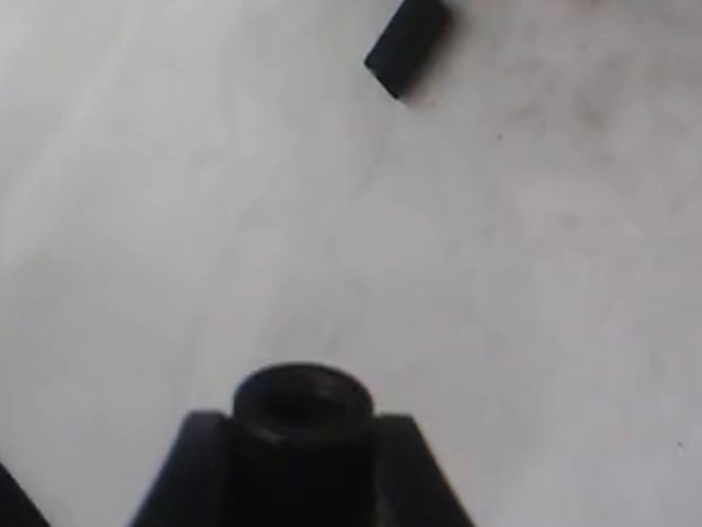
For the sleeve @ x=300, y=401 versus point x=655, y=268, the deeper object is point x=655, y=268.
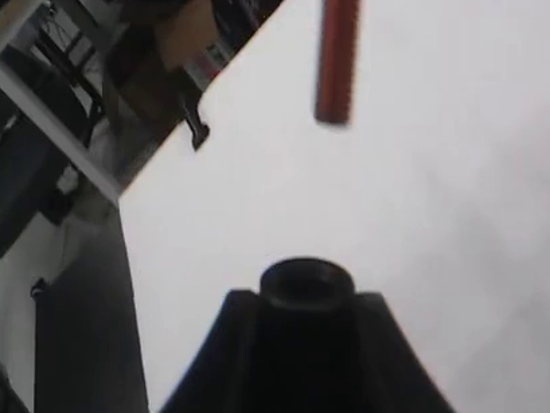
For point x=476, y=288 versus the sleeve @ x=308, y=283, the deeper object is point x=476, y=288.
